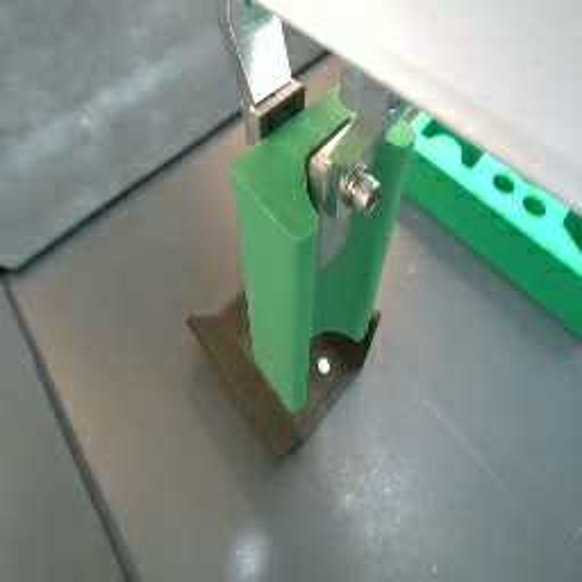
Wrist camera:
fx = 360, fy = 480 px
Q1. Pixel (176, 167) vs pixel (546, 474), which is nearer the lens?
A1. pixel (546, 474)

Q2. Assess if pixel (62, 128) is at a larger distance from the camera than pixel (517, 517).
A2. Yes.

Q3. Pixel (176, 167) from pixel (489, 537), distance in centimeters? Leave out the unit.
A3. 41.9

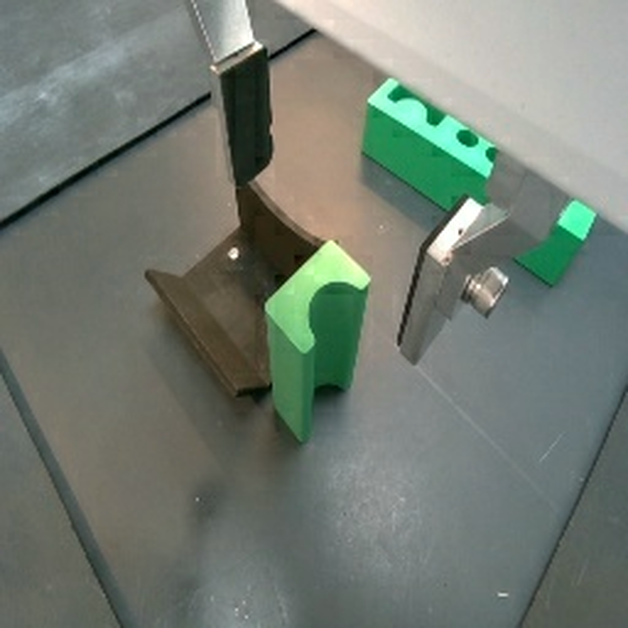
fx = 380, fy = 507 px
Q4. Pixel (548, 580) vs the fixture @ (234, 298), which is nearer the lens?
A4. pixel (548, 580)

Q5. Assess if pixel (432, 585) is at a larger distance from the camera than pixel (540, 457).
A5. No.

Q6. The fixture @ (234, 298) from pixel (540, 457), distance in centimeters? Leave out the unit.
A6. 26.8

